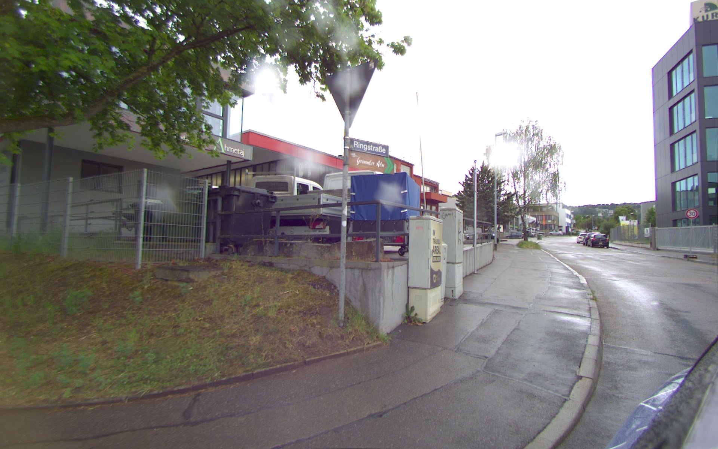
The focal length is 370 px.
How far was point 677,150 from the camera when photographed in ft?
134

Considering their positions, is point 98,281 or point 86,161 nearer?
point 98,281

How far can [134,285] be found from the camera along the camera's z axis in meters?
5.20

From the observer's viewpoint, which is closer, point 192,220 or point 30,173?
point 192,220

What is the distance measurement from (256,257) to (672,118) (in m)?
52.8

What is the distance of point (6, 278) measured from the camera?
21.2 feet

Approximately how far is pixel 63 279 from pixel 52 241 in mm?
2093

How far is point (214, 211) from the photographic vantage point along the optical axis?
6.79 m

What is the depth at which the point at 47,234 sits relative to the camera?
24.5 feet

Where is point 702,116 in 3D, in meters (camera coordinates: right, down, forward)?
(33.71, -9.67, 35.88)

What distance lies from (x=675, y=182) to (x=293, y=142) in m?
42.2

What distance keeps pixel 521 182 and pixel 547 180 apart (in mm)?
2527

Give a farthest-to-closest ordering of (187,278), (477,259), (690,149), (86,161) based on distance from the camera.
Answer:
(690,149) > (86,161) > (477,259) > (187,278)

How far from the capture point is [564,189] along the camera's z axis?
4141 cm

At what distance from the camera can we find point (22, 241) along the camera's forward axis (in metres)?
7.83

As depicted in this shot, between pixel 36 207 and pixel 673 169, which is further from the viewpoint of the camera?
pixel 673 169

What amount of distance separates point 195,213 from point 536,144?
40.2 m

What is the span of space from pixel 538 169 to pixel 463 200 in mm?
10756

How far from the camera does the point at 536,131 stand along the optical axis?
40.4m

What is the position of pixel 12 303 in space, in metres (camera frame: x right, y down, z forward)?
(-4.97, 1.17, 5.39)

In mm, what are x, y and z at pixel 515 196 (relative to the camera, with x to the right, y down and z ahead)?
(17731, -2455, 40762)

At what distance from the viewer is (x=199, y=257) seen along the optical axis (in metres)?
6.52

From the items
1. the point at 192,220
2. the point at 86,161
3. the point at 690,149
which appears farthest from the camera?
the point at 690,149
